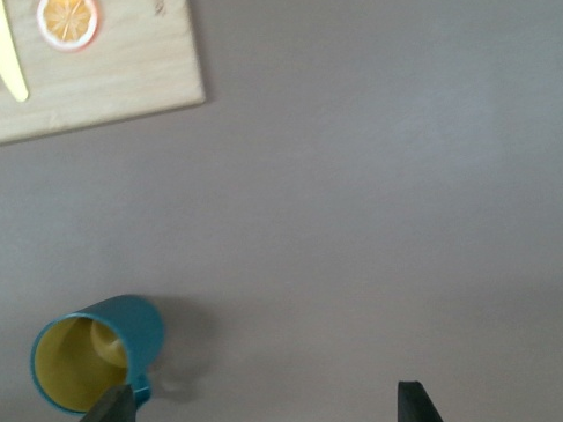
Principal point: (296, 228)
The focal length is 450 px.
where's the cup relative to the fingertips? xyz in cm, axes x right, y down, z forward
(-18.3, 5.8, 27.6)
